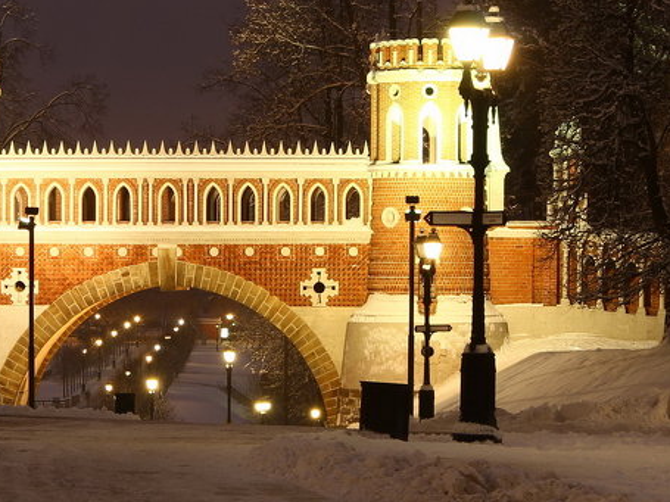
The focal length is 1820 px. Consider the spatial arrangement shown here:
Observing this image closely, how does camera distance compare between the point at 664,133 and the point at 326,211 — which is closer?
the point at 664,133

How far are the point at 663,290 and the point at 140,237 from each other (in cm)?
1504

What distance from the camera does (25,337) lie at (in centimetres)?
4669

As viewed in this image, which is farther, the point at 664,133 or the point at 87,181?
the point at 87,181

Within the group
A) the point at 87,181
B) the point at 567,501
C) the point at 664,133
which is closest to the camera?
the point at 567,501

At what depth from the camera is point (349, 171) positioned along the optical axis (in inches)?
1885

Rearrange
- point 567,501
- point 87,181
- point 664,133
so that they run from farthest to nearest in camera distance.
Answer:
point 87,181 > point 664,133 > point 567,501

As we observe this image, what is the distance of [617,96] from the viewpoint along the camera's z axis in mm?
36039

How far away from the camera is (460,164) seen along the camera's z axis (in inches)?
1897

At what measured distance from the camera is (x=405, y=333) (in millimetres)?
46773

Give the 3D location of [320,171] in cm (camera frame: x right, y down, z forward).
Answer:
(-40, -207, 4800)

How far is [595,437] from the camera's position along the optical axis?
762 inches

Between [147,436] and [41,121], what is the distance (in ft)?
152

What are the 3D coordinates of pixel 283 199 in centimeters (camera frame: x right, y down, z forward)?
(-136, -135, 4807)

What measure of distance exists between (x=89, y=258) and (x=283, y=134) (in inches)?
411

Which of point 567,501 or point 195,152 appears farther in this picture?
point 195,152

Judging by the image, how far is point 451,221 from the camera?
20.3m

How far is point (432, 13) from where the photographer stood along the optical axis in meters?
53.7

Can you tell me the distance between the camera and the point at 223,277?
1871 inches

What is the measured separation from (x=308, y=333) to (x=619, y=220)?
12503 mm

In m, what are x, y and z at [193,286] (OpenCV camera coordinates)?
(-3.78, 0.94, 48.61)

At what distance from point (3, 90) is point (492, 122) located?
21.4 metres

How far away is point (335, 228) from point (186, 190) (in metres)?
4.00
